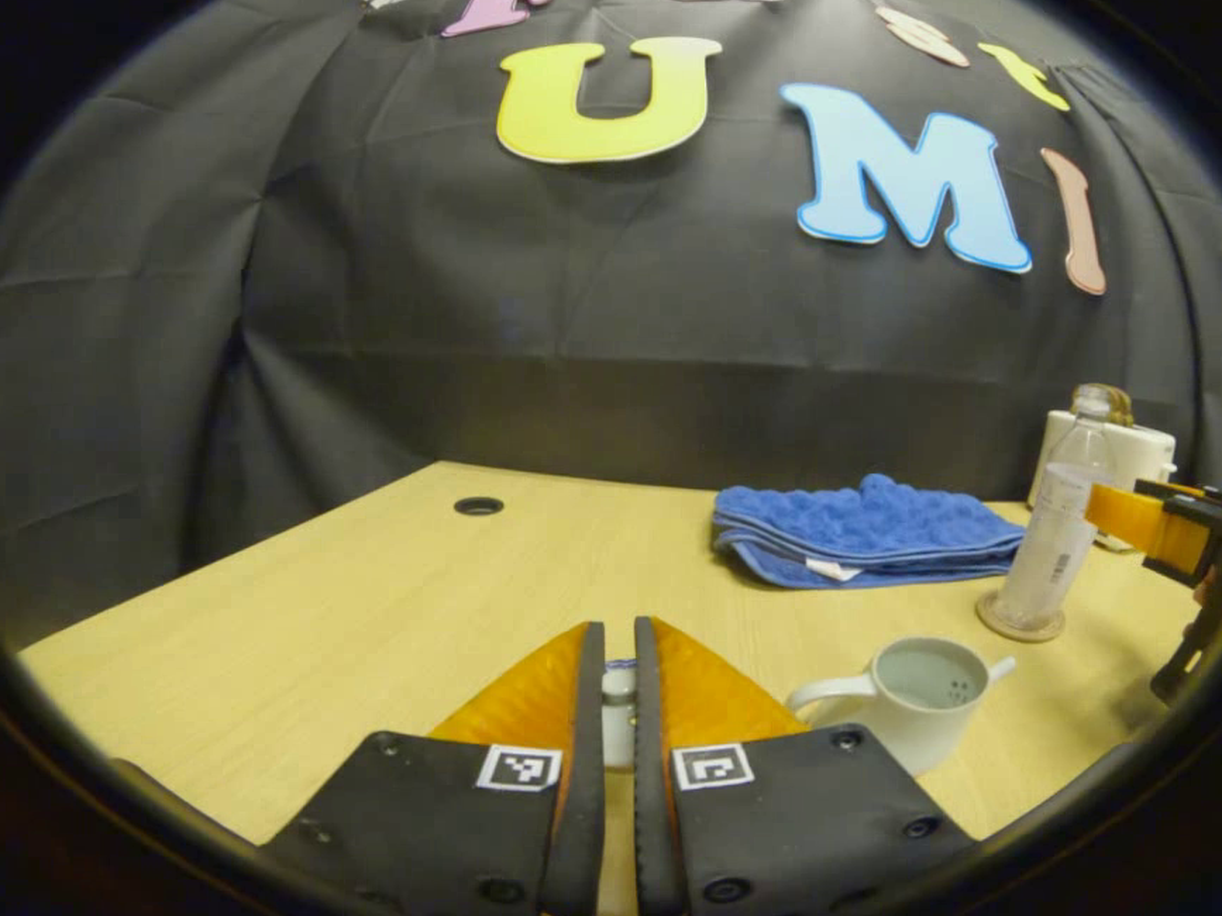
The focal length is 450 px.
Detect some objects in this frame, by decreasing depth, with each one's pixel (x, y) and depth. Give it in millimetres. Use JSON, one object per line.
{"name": "yellow letter", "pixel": [539, 119], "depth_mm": 489}
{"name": "blue towel", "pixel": [892, 533], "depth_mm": 372}

